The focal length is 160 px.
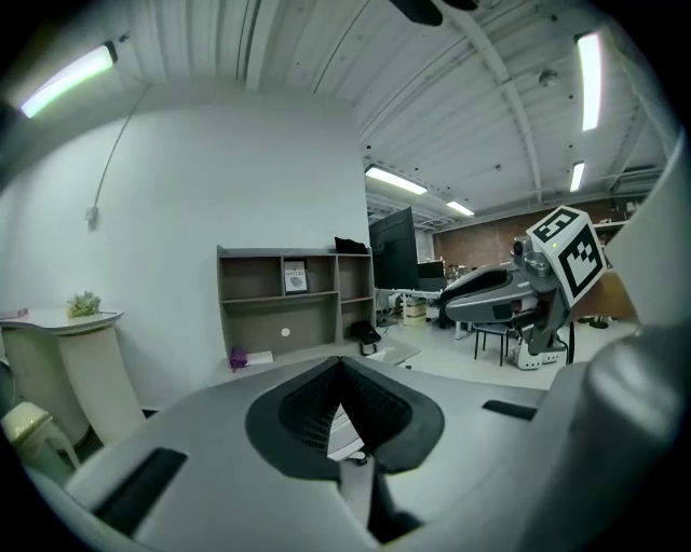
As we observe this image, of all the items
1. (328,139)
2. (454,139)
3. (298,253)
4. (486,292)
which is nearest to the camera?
(486,292)

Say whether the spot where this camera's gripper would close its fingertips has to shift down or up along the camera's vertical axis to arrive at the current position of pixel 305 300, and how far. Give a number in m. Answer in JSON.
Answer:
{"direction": "down", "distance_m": 0.096}

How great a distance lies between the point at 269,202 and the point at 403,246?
3.660 feet

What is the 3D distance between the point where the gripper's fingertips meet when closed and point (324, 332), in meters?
0.967

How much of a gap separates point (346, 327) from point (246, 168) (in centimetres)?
122.0

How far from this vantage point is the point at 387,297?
478.5cm

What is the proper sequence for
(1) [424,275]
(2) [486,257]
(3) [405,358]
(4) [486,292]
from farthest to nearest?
(2) [486,257]
(1) [424,275]
(3) [405,358]
(4) [486,292]

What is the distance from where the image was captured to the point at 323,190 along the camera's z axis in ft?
3.436

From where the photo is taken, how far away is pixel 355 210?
46.16 inches

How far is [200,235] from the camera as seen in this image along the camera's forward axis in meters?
0.700

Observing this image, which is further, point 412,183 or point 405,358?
point 412,183

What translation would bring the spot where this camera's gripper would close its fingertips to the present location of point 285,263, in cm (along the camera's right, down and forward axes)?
(-34.4, -12.4, 80.0)

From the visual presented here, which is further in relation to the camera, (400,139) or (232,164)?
(400,139)

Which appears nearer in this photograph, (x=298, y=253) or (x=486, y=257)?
(x=298, y=253)

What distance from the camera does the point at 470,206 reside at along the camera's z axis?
408.1cm

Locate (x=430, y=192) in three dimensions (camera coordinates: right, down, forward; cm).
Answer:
(193.2, -186.8, 316.2)

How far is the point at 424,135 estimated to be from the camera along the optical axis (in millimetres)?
1676

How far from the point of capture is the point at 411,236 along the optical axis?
1304 millimetres

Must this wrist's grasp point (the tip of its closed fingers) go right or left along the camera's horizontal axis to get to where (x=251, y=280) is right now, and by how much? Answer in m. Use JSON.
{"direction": "left", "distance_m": 0.514}

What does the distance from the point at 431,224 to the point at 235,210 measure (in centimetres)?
538.4

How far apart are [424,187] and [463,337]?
2.639m

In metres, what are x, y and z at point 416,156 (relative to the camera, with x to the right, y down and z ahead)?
(1.179, -1.941, 2.177)

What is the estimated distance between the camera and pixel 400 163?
2381 millimetres

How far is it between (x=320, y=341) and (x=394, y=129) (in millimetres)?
2529

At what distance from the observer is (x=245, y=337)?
805 mm

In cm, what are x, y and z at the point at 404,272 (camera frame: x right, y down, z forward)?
(54.4, -3.2, 141.0)

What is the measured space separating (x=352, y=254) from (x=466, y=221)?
5607mm
